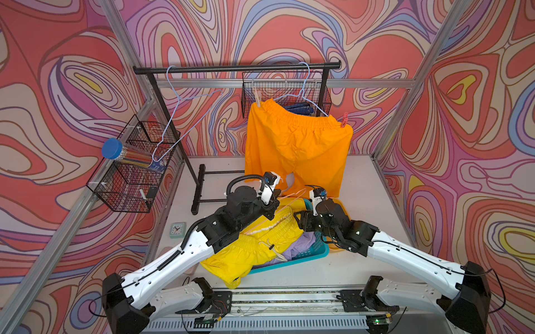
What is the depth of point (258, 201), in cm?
59.8
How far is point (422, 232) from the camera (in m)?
0.898
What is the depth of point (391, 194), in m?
1.114
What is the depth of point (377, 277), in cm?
68.2
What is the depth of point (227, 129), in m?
1.122
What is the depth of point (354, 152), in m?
1.263
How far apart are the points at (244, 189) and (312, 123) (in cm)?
36.7
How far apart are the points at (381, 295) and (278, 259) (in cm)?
34.5
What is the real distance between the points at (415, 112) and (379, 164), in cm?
37.2
